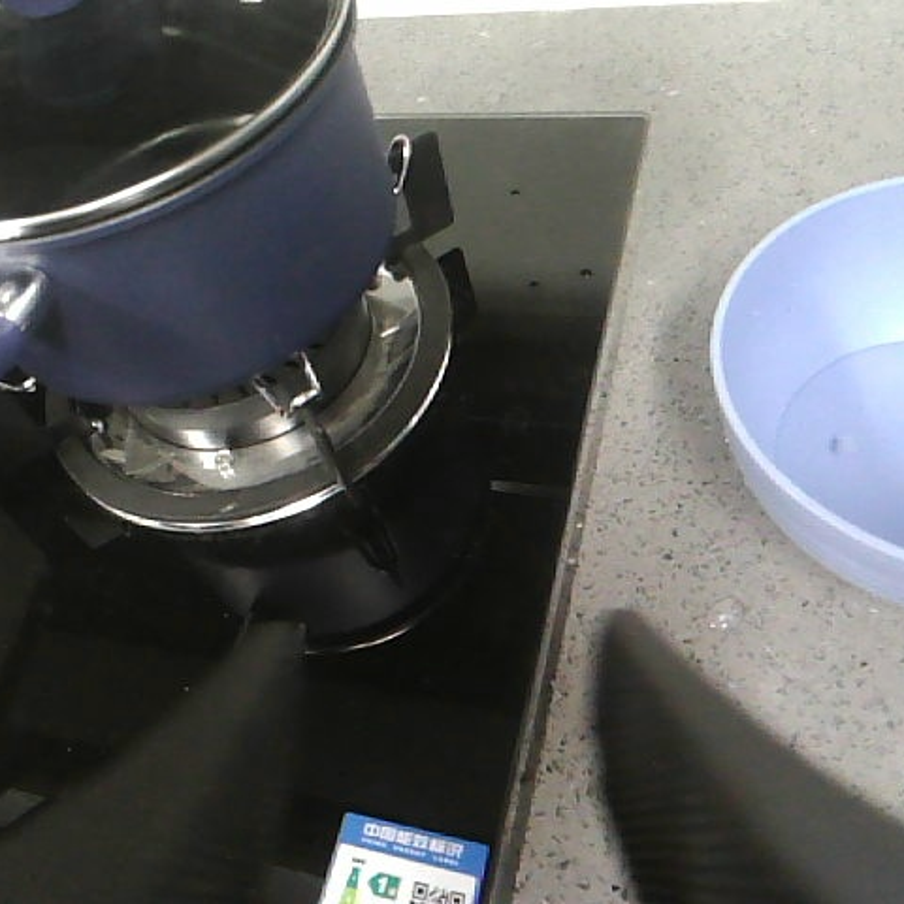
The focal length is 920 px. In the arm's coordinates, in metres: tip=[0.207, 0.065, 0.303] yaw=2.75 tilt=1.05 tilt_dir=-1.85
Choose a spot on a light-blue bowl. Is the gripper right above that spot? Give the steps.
Light-blue bowl: pixel (897, 387)
Spot straight below the gripper: below the picture
Gap right in the picture ≈ 0.129 m
Gap up in the picture ≈ 0.166 m
Picture right, in the arm's axes = (cos(yaw), sin(yaw)) = (cos(2.75), sin(2.75)) = (-0.924, 0.382)
Picture up, in the arm's axes = (-sin(yaw), cos(yaw)) = (-0.382, -0.924)
Move = gap right × picture right + gap up × picture up = 0.129 × (-0.924, 0.382) + 0.166 × (-0.382, -0.924) = (-0.183, -0.104) m
Target = tip + move = (0.207, 0.065) + (-0.183, -0.104) = (0.024, -0.039) m
Distance to move = √((-0.183)² + (-0.104)²) = 0.210 m
Lined up (within 0.02 m)? 0.210 ≥ 0.02, so no
